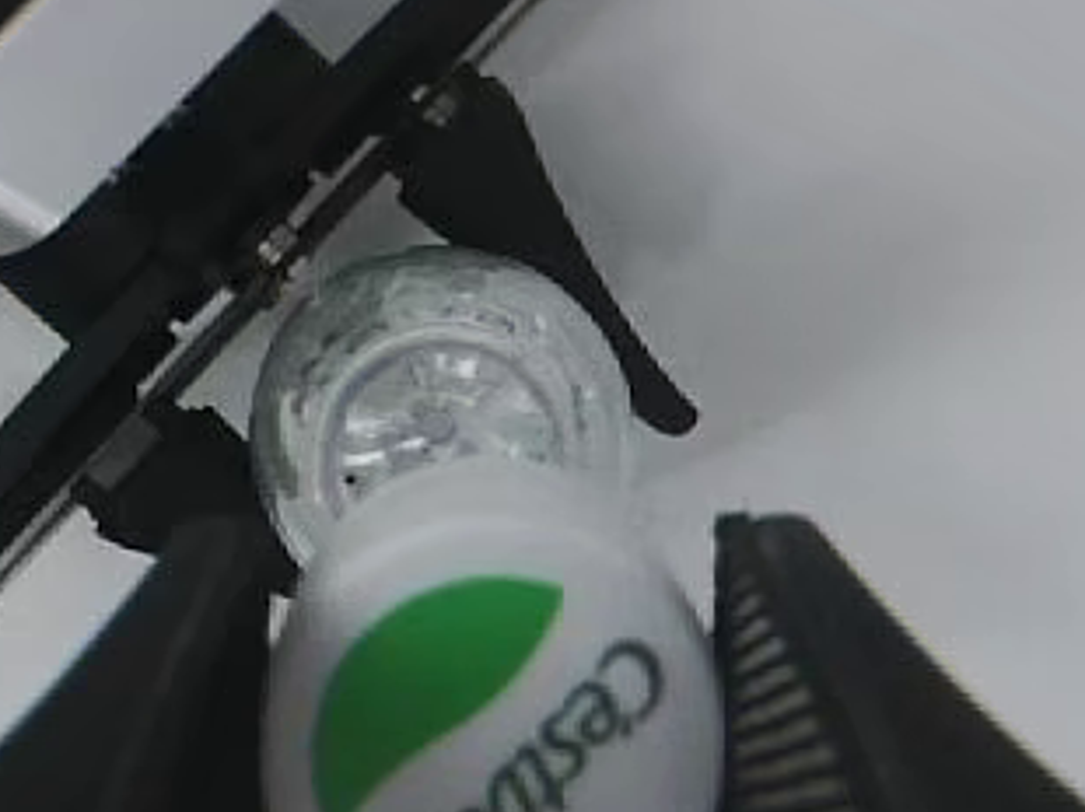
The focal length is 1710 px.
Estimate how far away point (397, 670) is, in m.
0.11
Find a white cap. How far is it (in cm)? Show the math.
Pixel: (491, 740)
Opposite edges: (267, 717), (719, 717)
Apparent size = 719 - 267 = 452 px
Real size ≈ 2.9 cm
Distance = focal length × real size / apparent size = 1710 × 2.9 / 452 = 11.0 cm
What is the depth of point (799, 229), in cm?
36.4
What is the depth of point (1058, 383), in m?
0.36
